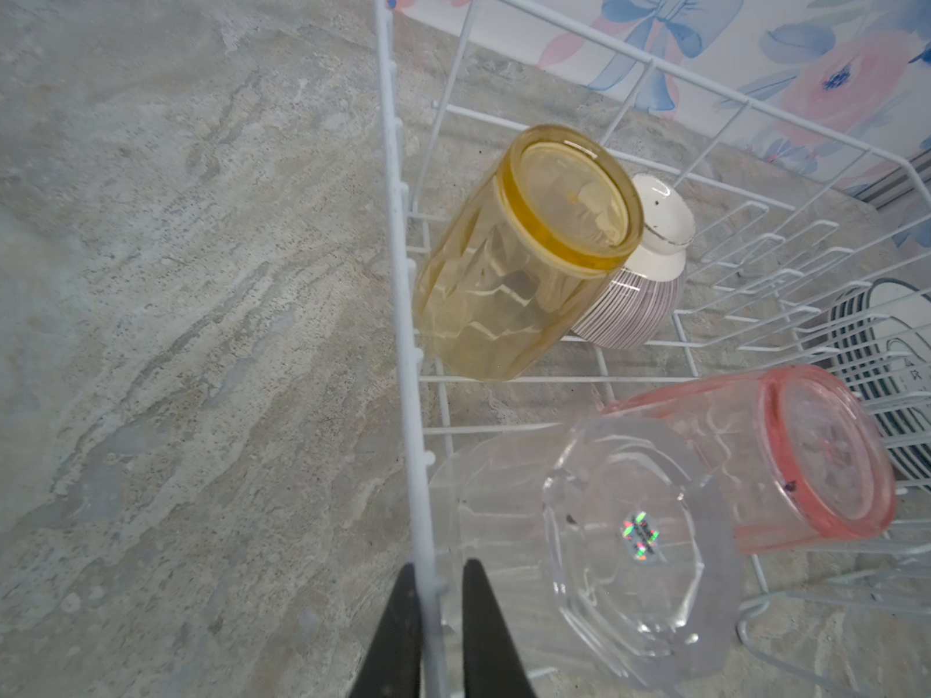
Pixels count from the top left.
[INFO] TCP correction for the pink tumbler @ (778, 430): Right 12 cm; up 0 cm
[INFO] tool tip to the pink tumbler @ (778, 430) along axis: 5 cm
